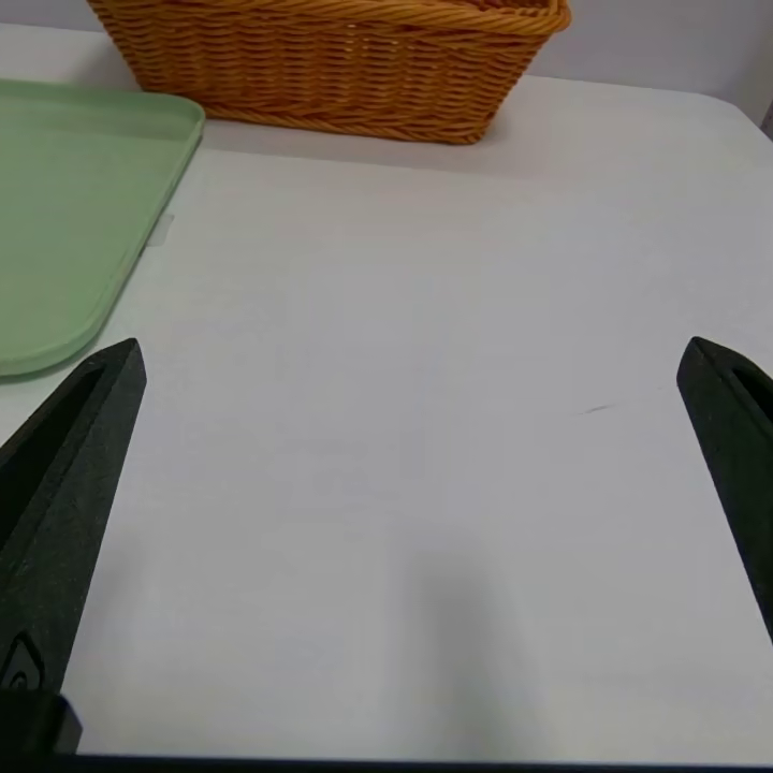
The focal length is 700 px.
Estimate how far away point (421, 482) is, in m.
0.238
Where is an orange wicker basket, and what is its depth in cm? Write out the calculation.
Position in the image: (383, 68)
Endpoints: (133, 71), (522, 71)
Apparent size = 522 − 133 = 389 px
True size ≈ 23.5 cm
Distance = focal length × true size / apparent size = 700 × 23.5 / 389 = 42.3 cm
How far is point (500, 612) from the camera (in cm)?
20.4
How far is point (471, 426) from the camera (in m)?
0.260
